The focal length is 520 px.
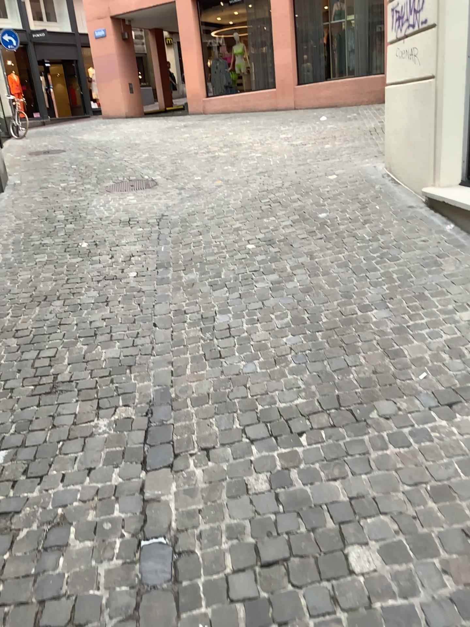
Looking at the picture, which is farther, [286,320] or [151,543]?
[286,320]

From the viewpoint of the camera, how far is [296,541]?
1.75 metres

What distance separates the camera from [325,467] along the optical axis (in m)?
2.05

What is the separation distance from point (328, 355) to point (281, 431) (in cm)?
65

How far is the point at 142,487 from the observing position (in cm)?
208

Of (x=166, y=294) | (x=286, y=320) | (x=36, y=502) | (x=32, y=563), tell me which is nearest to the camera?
(x=32, y=563)

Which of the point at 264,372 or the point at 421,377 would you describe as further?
the point at 264,372

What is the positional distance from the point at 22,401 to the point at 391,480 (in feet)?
6.09

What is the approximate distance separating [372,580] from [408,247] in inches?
109

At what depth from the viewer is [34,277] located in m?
4.37

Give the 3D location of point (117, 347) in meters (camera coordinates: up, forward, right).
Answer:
(-0.25, 3.16, -0.71)

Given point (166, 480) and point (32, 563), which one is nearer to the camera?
point (32, 563)

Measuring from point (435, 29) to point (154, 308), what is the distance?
3182 millimetres

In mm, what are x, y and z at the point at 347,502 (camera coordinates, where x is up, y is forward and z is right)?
(-707, 1883, 411)

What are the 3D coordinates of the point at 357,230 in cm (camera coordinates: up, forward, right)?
(64, 436, 103)

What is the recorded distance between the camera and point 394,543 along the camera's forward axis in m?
1.71

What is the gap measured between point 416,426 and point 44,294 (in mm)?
2947

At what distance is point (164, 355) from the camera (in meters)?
3.02

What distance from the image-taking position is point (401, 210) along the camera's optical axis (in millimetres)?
4672

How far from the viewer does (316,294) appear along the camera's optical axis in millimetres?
3430

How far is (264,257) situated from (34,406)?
2129 millimetres

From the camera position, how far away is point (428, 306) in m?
3.09

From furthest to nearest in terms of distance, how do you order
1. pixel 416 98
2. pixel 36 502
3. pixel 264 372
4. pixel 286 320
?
pixel 416 98, pixel 286 320, pixel 264 372, pixel 36 502
